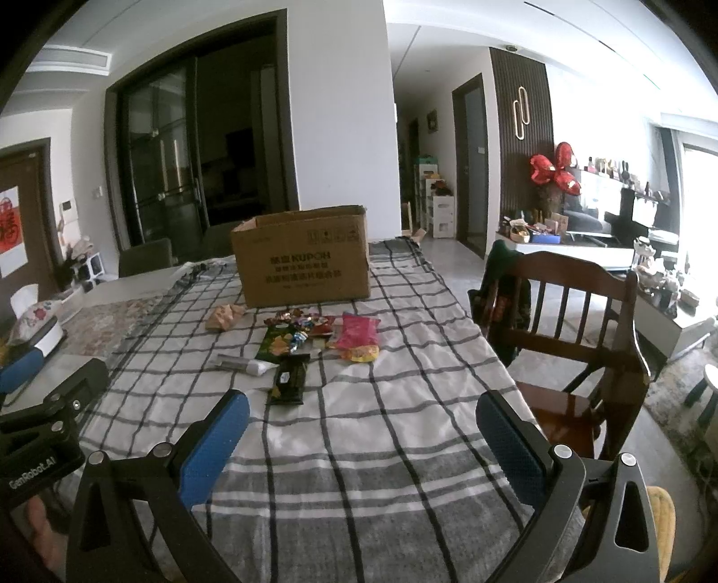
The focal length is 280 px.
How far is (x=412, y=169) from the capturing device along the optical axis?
393.9 cm

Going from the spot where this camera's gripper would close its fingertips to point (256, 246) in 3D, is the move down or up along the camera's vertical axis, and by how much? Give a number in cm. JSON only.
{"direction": "up", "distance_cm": 14.0}

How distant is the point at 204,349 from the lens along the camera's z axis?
0.379 m

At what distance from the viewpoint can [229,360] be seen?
330 mm

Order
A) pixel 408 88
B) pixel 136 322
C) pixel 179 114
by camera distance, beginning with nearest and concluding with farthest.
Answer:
pixel 136 322 → pixel 179 114 → pixel 408 88

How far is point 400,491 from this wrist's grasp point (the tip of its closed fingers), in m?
0.124

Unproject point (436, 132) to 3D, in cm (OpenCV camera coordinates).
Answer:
(112.4, -270.3, 353.0)

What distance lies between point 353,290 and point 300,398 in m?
0.245

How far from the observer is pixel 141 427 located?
23.1 centimetres

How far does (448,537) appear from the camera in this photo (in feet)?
0.466

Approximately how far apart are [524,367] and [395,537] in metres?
1.432

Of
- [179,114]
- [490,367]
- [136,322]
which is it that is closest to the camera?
[490,367]

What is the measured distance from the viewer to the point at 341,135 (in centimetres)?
133.7

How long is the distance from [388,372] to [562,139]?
3098 mm

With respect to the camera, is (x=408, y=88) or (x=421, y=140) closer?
(x=408, y=88)

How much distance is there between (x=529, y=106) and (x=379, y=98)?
1715 millimetres

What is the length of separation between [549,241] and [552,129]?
1.215 m

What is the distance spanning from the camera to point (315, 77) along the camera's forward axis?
114.9 cm

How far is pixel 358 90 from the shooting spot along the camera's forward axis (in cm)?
121.0

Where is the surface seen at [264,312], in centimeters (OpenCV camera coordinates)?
(-17.7, 0.6, 47.3)

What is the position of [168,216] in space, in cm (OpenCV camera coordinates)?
(-142.5, -67.1, 156.8)

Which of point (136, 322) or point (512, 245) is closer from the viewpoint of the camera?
point (136, 322)

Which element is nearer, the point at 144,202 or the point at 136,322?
the point at 136,322

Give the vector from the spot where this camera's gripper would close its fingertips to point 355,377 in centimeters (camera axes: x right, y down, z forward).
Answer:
(-1.0, 4.2, 18.1)

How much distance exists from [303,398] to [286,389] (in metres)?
0.020

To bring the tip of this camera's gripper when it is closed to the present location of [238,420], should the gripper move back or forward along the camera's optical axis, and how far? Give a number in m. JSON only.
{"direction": "back", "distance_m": 0.036}

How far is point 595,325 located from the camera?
1.545 meters
